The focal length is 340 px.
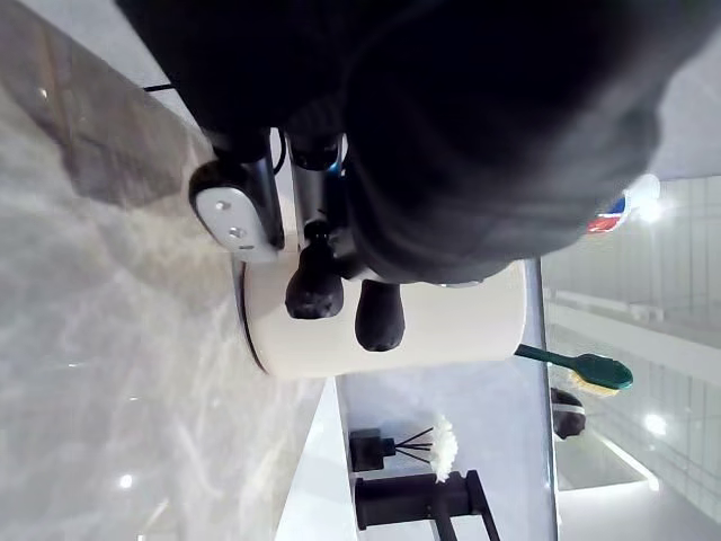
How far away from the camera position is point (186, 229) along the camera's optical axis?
95mm

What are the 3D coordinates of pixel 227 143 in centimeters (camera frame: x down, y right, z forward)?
(-3.3, -3.3, 7.9)

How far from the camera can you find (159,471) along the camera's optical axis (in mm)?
75

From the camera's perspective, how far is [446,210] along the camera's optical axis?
0.062 metres

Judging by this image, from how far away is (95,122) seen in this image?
0.209 feet

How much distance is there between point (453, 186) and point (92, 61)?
0.071 m

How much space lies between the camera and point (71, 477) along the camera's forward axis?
0.173 feet

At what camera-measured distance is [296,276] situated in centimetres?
10.9

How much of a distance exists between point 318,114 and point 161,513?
0.092m

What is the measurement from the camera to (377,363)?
0.154 metres

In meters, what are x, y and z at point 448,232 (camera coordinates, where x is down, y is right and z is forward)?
(-0.011, 0.016, 0.067)

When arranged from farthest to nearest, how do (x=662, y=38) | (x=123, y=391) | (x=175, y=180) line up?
(x=175, y=180)
(x=123, y=391)
(x=662, y=38)

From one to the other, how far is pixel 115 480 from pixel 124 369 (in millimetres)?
20

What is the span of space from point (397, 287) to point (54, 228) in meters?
0.091

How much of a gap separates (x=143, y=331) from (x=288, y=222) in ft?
0.411

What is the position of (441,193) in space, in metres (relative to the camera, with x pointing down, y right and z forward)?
(-0.016, 0.012, 0.059)

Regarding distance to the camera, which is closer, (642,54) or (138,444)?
(642,54)

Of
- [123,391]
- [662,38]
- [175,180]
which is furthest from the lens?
[175,180]

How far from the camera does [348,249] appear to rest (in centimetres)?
10.1

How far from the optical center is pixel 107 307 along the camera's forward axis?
63 millimetres

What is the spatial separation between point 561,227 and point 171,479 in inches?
3.91

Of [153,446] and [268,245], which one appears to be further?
[268,245]

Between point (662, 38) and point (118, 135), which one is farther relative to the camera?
point (118, 135)
